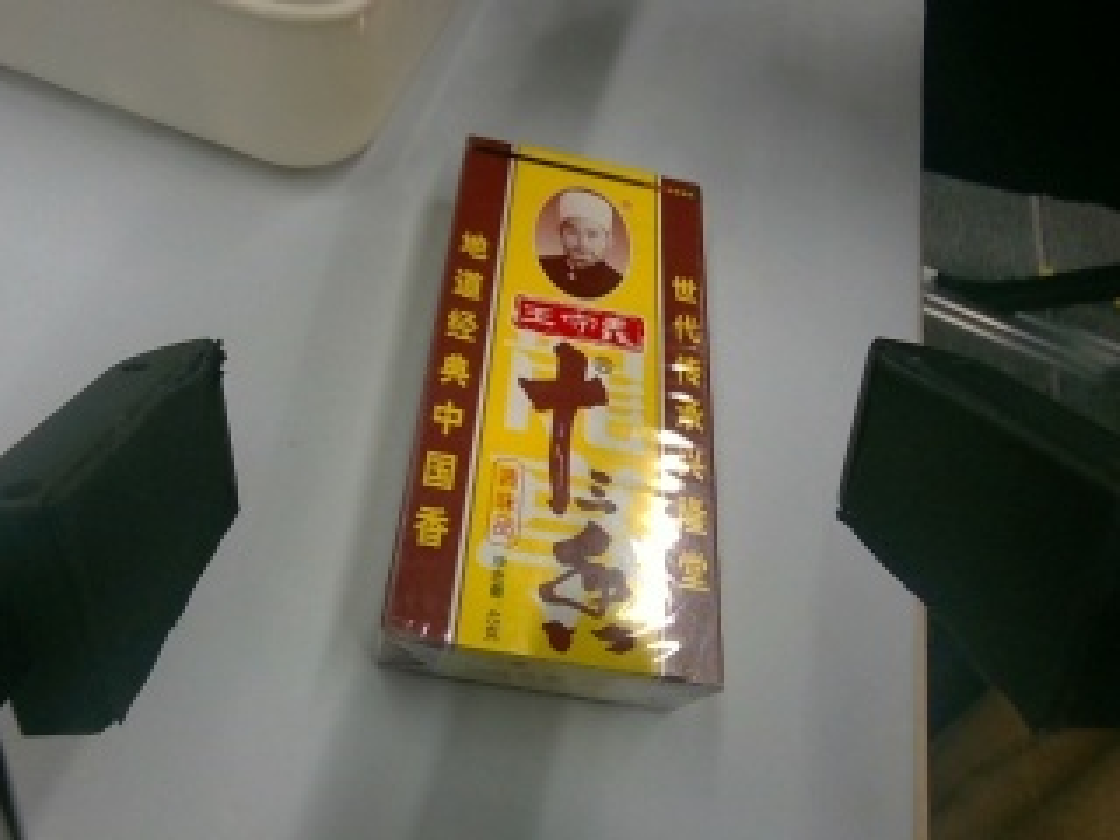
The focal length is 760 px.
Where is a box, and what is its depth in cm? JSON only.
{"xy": [554, 589], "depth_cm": 12.9}
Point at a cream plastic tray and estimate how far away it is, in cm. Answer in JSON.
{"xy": [271, 75], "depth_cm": 16.3}
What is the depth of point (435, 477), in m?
0.14
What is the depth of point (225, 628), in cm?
13.9
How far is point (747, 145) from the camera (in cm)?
23.9
